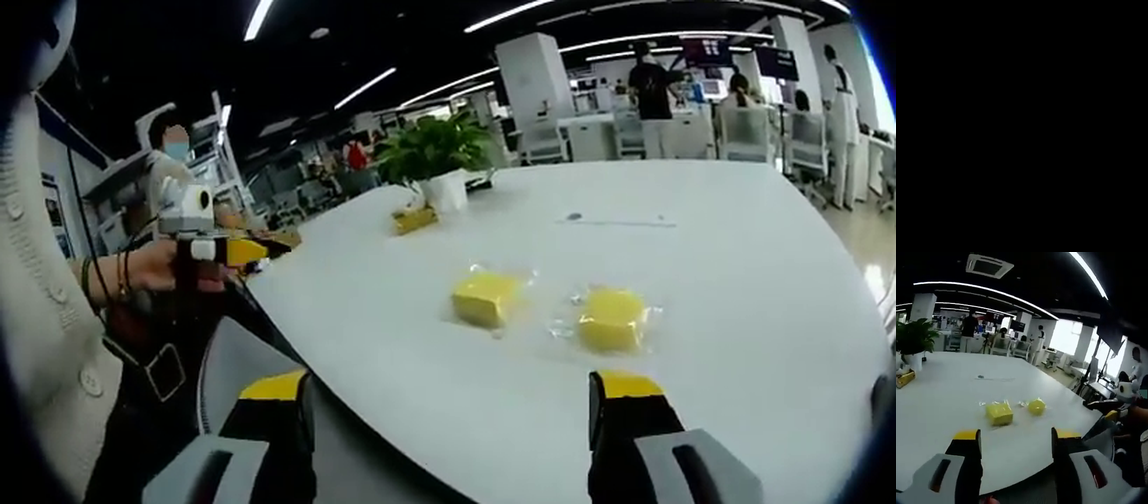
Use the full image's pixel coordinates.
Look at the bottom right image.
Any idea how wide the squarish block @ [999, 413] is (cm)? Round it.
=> 10
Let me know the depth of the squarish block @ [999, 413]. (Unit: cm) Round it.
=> 38
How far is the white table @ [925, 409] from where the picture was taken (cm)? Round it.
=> 30
